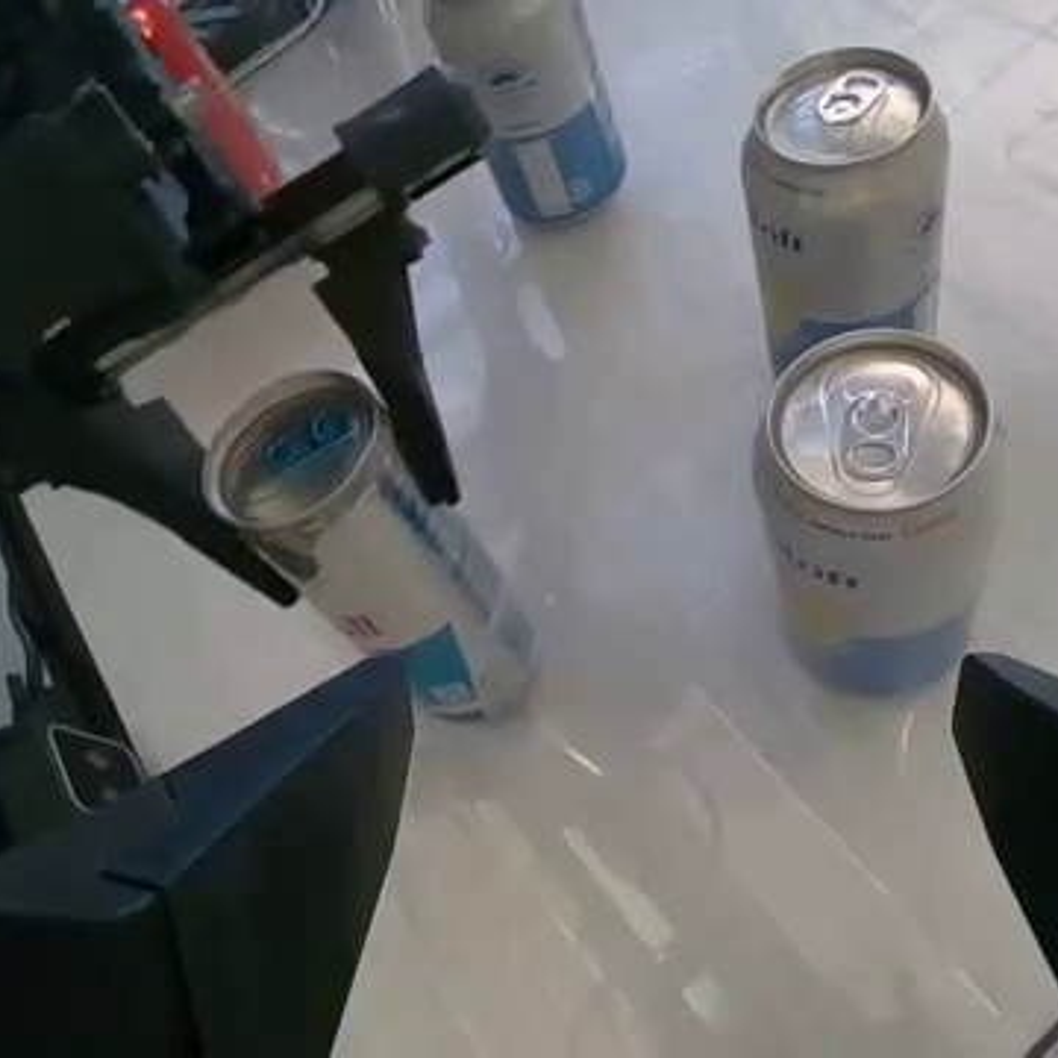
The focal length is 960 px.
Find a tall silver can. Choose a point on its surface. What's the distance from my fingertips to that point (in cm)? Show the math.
Where the fingertips would meet: pixel (693, 694), depth ≈ 10.9 cm
Tall silver can: pixel (844, 142), depth ≈ 28.8 cm
Ahead = object depth − fingertip depth = 28.8 − 10.9 = 17.9 cm
Right of the fingertips ≈ 6.3 cm
Down from the fingertips ≈ -13.6 cm
Straight-line distance = √(ahead² + right² + down²) = √(17.9² + 6.3² + (-13.6)²) = 23.3 cm
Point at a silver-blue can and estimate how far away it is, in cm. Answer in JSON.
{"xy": [512, 42], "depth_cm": 38.6}
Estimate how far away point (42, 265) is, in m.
0.189
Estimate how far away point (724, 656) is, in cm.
35.1
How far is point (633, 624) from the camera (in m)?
0.366
